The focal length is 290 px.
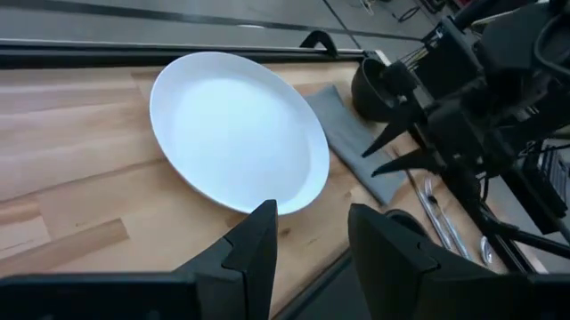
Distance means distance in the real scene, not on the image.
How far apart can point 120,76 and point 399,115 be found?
0.346 meters

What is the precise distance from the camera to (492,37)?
26.0 centimetres

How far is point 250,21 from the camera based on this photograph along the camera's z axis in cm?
222.2

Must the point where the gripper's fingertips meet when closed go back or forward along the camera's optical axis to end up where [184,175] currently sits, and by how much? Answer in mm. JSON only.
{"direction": "forward", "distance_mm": 201}

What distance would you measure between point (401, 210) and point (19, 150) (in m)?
0.507

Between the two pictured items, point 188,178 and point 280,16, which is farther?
point 280,16

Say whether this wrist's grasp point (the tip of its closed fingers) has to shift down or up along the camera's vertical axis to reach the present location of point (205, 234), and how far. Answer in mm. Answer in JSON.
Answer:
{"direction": "down", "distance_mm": 59}

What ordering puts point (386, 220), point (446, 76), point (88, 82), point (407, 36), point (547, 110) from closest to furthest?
point (386, 220)
point (88, 82)
point (547, 110)
point (446, 76)
point (407, 36)

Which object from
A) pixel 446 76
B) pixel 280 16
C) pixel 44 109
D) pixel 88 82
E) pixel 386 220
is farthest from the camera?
pixel 280 16

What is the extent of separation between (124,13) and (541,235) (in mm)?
2082

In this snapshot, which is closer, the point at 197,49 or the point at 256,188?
the point at 256,188

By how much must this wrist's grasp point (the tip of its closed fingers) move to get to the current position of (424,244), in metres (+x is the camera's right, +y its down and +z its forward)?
(0.024, 0.001, -0.038)

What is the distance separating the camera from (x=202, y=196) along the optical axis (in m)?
0.337

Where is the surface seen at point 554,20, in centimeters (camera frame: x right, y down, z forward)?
(22.3, -11.9, 23.9)

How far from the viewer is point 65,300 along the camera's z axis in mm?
35

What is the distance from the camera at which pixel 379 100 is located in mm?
553

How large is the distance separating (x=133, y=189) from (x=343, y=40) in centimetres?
300.6

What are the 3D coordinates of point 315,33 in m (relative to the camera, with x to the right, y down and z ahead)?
(0.064, -0.295, 0.652)

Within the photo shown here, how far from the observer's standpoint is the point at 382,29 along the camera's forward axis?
3.688m

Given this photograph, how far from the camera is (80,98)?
1.038ft

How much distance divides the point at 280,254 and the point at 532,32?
33.2 centimetres

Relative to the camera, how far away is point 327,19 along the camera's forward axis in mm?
3014

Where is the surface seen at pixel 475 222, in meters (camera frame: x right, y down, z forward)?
(0.431, 0.137, 0.656)

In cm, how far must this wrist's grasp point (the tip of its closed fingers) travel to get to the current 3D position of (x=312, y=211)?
30.9

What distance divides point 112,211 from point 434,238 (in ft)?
1.728

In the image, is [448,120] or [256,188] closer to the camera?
[448,120]

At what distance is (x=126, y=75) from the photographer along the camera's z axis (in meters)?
0.361
